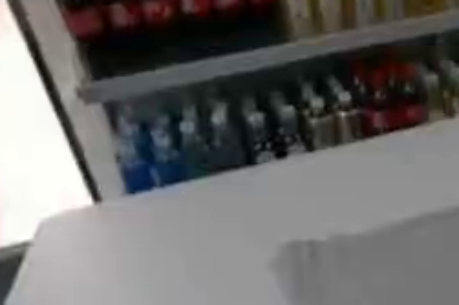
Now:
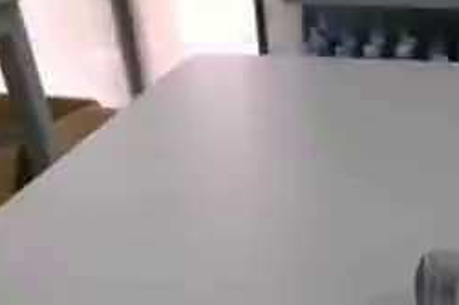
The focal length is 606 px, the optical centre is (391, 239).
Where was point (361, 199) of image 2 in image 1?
out of view
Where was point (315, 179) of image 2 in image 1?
out of view
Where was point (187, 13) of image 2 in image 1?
out of view
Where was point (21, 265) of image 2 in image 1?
out of view
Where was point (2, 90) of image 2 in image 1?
out of view
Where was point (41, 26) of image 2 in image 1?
out of view
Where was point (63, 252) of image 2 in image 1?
out of view
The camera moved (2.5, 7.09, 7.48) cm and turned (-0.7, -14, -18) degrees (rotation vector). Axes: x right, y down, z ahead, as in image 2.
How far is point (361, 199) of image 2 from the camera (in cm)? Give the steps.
Match in image 1: out of view, so can't triangulate
Depth ~ 35.6 cm
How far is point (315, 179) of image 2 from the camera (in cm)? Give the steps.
Match in image 1: out of view, so can't triangulate
Depth ~ 37.8 cm
